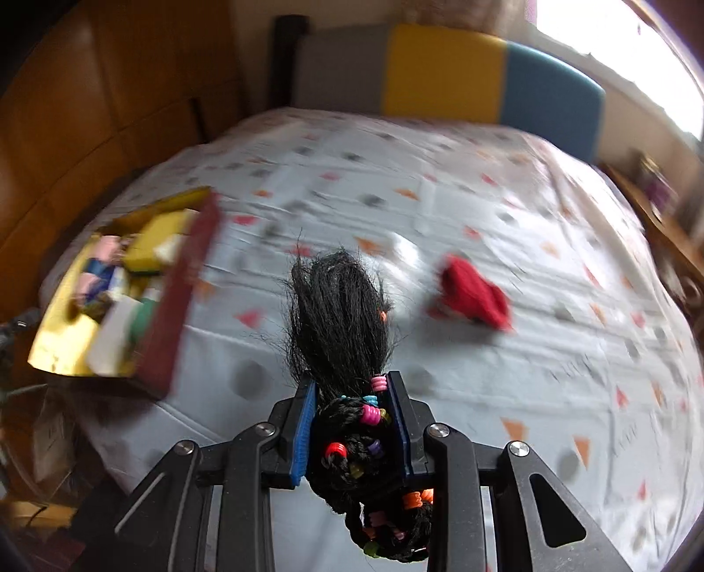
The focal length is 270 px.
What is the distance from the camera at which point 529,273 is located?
0.272 m

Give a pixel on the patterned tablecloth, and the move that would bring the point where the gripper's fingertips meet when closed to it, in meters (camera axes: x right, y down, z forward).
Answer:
(484, 374), offset (0.113, 0.021, 0.077)

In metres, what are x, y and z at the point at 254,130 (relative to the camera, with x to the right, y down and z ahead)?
(-0.270, -0.498, 0.612)

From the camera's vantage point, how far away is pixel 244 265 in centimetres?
28.1

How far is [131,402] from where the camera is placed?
0.603 feet

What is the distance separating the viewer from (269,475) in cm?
6.3

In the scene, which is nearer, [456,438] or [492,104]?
[456,438]

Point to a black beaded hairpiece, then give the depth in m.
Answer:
(347,422), 0.093 m

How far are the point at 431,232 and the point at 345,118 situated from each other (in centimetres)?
49.9

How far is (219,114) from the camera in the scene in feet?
3.228

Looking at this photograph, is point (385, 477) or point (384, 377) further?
point (384, 377)

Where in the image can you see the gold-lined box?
(66, 342)

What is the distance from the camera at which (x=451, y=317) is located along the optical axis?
0.240 metres

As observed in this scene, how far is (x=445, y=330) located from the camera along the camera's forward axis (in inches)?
9.16

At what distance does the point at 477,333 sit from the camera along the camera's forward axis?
23.0 cm

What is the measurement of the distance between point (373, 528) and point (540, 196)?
0.520 metres

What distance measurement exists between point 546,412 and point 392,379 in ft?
0.601

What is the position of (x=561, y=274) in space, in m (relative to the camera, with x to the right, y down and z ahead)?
(0.273, -0.043, 0.270)

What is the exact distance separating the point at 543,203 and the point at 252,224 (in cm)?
47.2

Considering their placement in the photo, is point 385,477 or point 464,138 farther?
point 464,138
